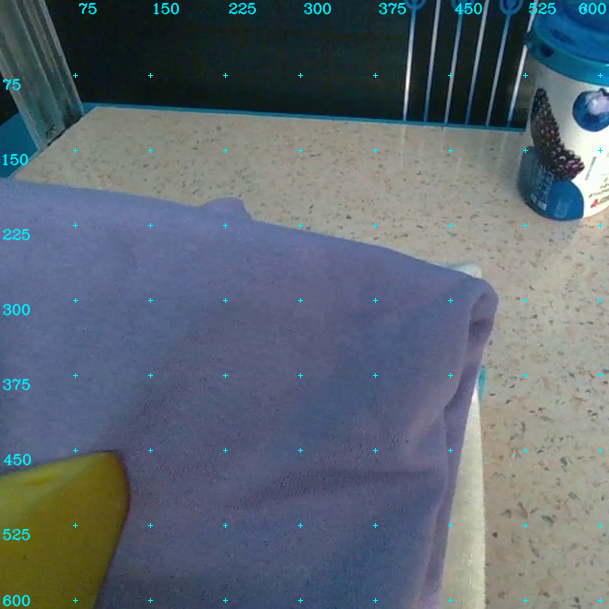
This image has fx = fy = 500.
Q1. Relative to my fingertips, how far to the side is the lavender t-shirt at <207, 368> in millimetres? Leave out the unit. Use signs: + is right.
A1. -32

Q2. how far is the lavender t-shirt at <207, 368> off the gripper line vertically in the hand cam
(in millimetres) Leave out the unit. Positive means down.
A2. -17

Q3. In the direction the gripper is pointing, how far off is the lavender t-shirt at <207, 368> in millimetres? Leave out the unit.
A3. 14

